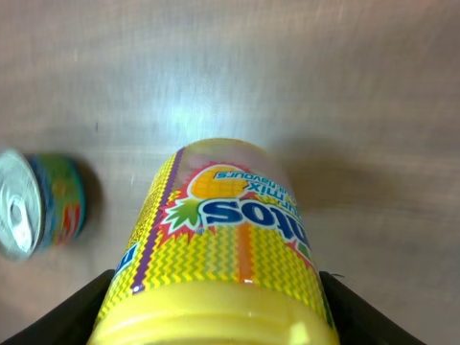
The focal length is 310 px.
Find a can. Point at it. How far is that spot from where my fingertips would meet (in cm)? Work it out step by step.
Where the fingertips would meet: at (216, 285), depth ≈ 9.5 cm
Can: at (32, 204), depth ≈ 19.3 cm
Ahead = object depth − fingertip depth = 19.3 − 9.5 = 9.8 cm
Right of the fingertips ≈ -11.6 cm
Down from the fingertips ≈ -1.4 cm
Distance = √(ahead² + right² + down²) = √(9.8² + (-11.6)² + (-1.4)²) = 15.2 cm
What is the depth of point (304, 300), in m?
0.062
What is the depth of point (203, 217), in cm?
7.2
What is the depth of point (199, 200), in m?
0.077
